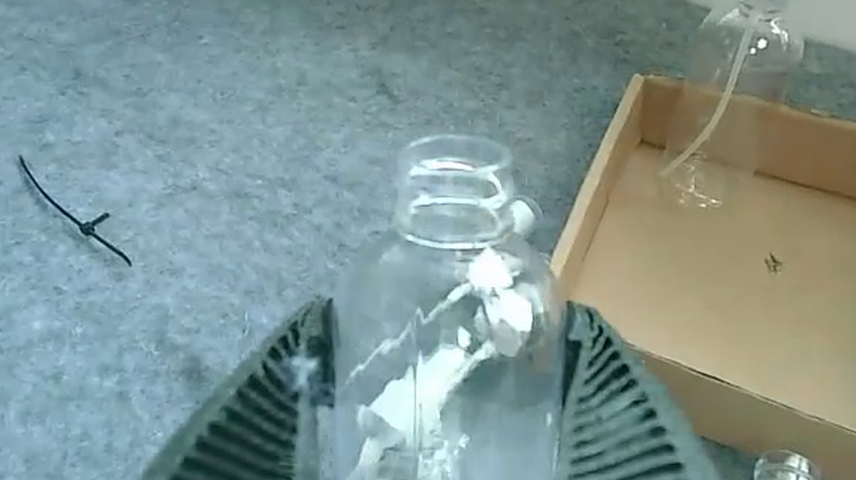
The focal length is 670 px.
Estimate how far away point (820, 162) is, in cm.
31.9
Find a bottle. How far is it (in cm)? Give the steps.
Position in the image: (744, 54)
Endpoints: (708, 15), (801, 53)
Apparent size = √((801 - 708)² + (53 - 15)²) = 100 px
Real size ≈ 3.9 cm
Depth = focal length × real size / apparent size = 670 × 3.9 / 100 = 26.1 cm
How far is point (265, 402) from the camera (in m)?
0.096
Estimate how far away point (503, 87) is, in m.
0.388
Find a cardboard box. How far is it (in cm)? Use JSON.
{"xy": [801, 353], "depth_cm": 26.7}
